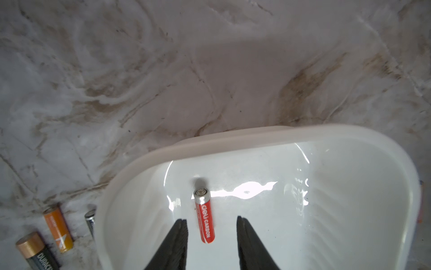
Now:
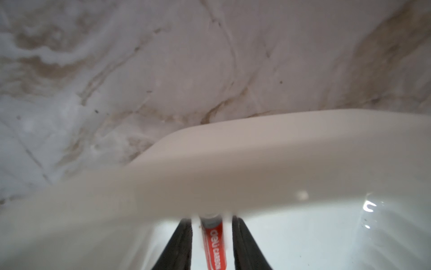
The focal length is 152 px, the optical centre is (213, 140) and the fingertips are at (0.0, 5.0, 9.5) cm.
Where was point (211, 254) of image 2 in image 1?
[203, 225]
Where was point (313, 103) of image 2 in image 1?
[260, 122]
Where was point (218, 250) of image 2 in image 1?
[207, 221]
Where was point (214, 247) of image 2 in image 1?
[205, 218]
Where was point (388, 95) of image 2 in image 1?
[303, 117]
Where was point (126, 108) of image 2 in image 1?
[148, 128]
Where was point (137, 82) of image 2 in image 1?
[156, 113]
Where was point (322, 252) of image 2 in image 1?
[284, 227]
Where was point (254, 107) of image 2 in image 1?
[226, 126]
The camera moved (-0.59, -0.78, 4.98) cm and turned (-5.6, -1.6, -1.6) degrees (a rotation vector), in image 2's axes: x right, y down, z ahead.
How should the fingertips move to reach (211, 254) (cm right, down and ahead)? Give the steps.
In image 1: (203, 225)
Lens distortion: small
With the camera's turn undone = (203, 225) rotated by (5.6, 1.6, 1.6) degrees = (206, 206)
Shift in y = 206 - 254 = -48 px
Pixels from centre = 206 - 140 = 66 px
Depth = (focal length * move down - pixels from centre * move ahead) / shift = (152 * (-0.78) - 66 * 4.98) / (-48) = (-118.56 - 328.68) / (-48) = -447.24 / (-48) = 9.3 cm
Right of the camera ≈ -0.1 cm
Down from the camera ≈ 6.5 cm
Offset = (right, down, depth) - fingertips = (-0.1, 6.5, 9.3) - (0.0, 5.0, 9.5) = (-0.1, 1.5, -0.2) cm
If I closed now, would that point be between the fingertips? maybe
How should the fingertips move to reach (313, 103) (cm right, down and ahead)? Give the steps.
In image 1: (260, 122)
Lens distortion: small
With the camera's turn undone = (260, 122) rotated by (5.6, 1.6, 1.6) degrees = (266, 108)
Shift in x = 266 - 313 = -47 px
Pixels from centre = 266 - 213 = 53 px
Depth = (focal length * move right - pixels from centre * move ahead) / shift = (152 * (-0.59) - 53 * 4.98) / (-47) = (-89.68 - 263.94) / (-47) = -353.62 / (-47) = 7.5 cm
Right of the camera = (x - centre x) * depth / focal length = (313 - 213) * 7.5 / 152 = 4.9 cm
Down from the camera = (y - centre y) * depth / focal length = (103 - 140) * 7.5 / 152 = -1.8 cm
Offset = (right, down, depth) - fingertips = (4.9, -1.8, 7.5) - (0.0, 5.0, 9.5) = (4.9, -6.8, -2.0) cm
If I closed now, would that point be between the fingertips? no
